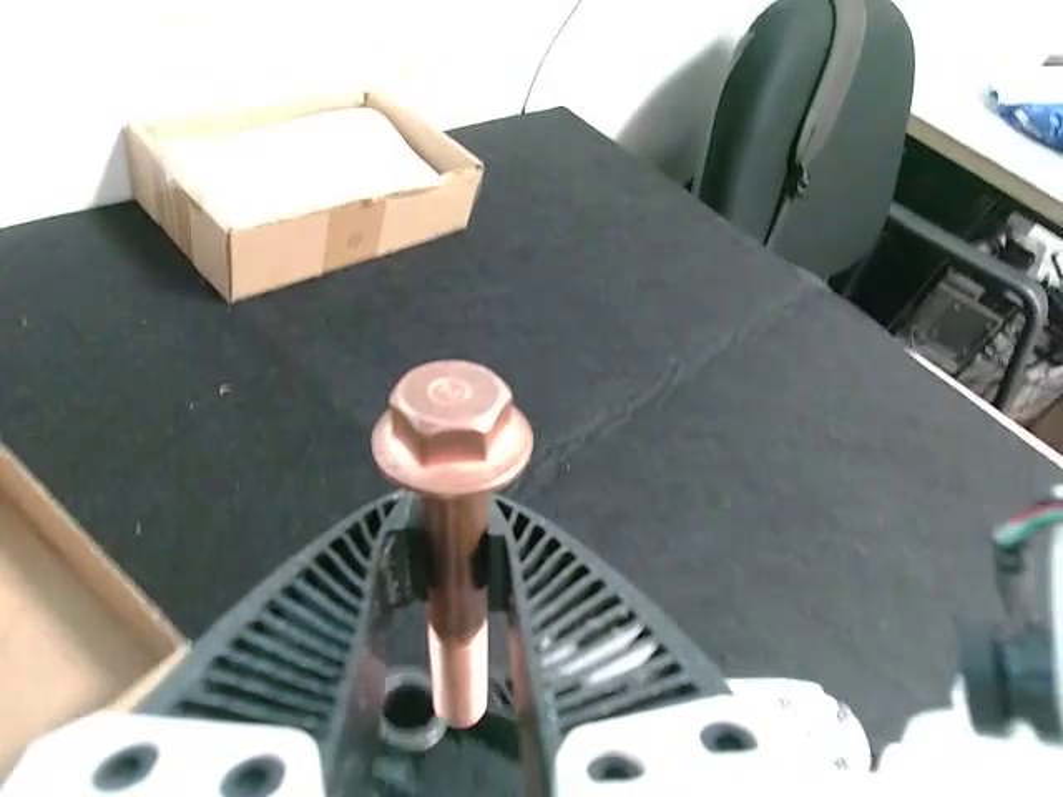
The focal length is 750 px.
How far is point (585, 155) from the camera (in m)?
0.80
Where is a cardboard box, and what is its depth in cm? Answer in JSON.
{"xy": [249, 261], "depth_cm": 47.6}
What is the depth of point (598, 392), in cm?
49.2
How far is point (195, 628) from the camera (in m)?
0.31
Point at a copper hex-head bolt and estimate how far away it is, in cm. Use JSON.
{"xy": [452, 439], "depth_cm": 10.2}
